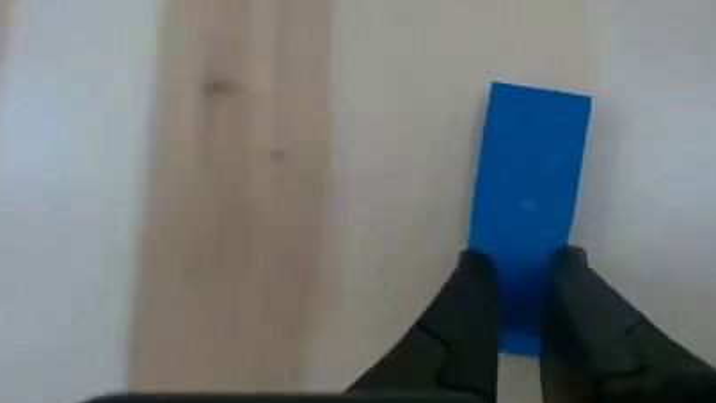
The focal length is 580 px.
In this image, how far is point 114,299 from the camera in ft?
0.386

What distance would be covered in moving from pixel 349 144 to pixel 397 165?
10 millimetres

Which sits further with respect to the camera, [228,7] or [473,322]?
[228,7]

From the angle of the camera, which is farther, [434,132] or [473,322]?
[434,132]

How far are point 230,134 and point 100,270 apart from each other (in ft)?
0.117

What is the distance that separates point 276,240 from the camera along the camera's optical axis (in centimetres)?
11.4

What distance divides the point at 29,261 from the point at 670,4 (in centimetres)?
13.5

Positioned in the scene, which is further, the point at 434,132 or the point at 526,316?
the point at 434,132

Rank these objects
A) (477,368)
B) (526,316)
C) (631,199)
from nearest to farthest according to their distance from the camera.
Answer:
1. (477,368)
2. (526,316)
3. (631,199)

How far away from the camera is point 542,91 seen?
0.100 meters

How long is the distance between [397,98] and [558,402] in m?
0.064

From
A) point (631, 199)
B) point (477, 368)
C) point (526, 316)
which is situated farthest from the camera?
point (631, 199)

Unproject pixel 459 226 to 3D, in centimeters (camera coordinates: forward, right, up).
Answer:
(10.8, 1.9, -0.5)

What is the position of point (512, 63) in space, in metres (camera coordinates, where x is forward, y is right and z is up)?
(0.108, 0.030, 0.027)

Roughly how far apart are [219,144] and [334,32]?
3.1 centimetres

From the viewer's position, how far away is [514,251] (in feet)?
0.329

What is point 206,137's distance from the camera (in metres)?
0.117

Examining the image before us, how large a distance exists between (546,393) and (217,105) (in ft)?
0.264

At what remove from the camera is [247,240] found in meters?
0.114

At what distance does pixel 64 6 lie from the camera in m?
0.123

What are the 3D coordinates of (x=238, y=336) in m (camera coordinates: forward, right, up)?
(0.114, -0.022, -0.025)

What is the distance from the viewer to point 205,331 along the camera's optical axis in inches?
4.52

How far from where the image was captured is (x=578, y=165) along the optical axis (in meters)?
0.098
